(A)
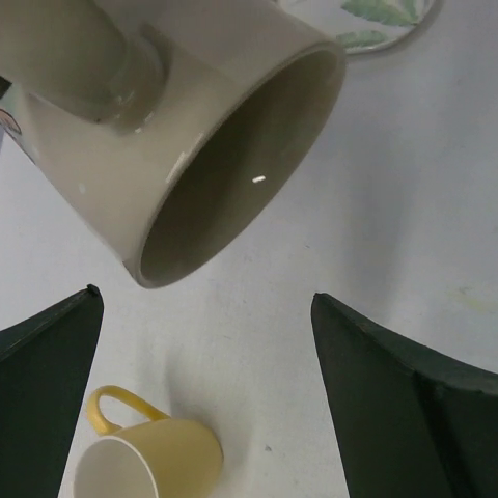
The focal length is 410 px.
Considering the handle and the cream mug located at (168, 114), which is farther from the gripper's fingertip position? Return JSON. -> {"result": "handle"}
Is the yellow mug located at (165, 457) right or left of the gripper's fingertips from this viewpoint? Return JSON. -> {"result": "left"}
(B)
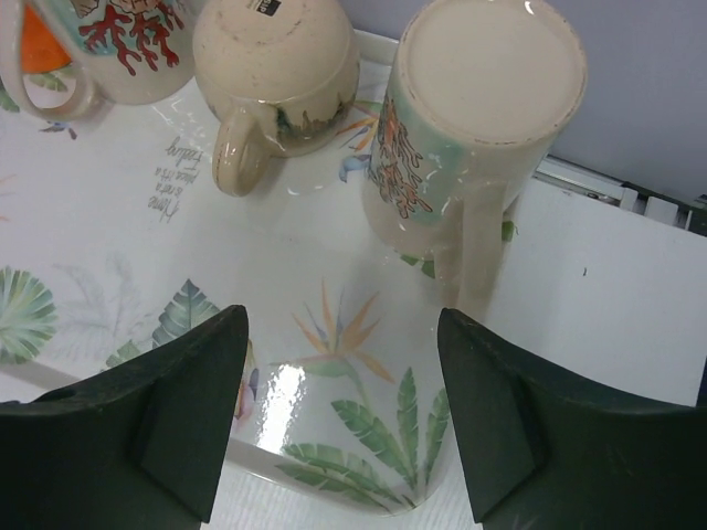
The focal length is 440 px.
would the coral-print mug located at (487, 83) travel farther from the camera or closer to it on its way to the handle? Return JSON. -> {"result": "farther"}
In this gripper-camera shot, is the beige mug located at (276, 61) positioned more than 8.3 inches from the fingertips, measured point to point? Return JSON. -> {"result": false}
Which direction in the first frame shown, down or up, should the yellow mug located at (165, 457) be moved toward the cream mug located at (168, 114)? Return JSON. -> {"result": "up"}
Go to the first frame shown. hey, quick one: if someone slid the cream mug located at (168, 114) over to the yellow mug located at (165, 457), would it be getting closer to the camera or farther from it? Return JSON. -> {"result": "farther"}
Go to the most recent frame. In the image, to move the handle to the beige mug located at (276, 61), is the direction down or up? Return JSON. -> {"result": "up"}
